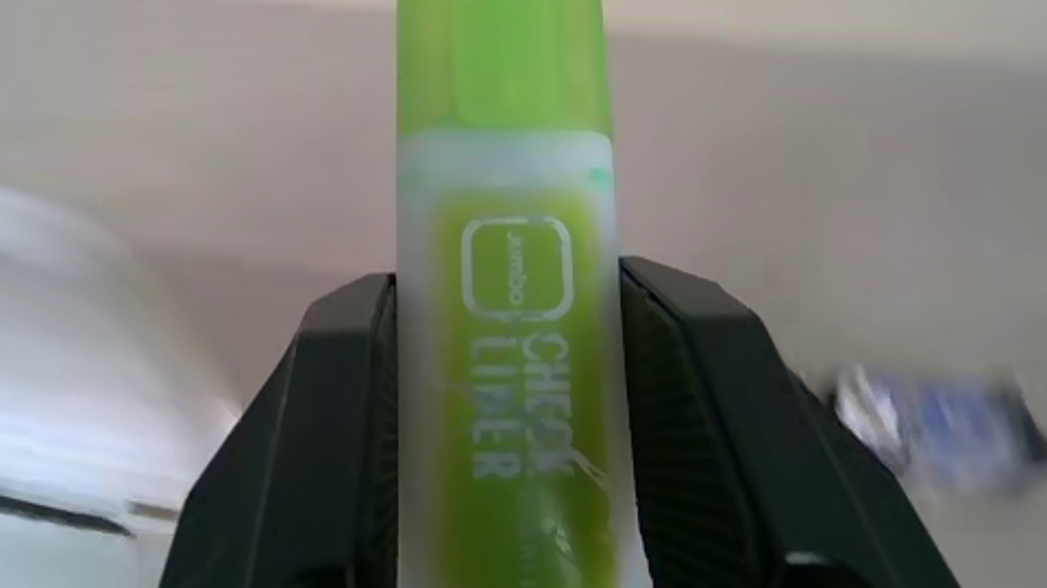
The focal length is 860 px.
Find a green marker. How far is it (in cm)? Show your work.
Location: (512, 305)
Edges: (399, 312), (619, 312)
Size in pixels = 619 - 399 = 220 px
Physical size ≈ 2.2 cm
Depth = focal length * physical size / size in pixels = 860 * 2.2 / 220 = 8.6 cm
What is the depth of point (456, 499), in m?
0.08
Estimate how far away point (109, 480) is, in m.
0.19
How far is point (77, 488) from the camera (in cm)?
18.7
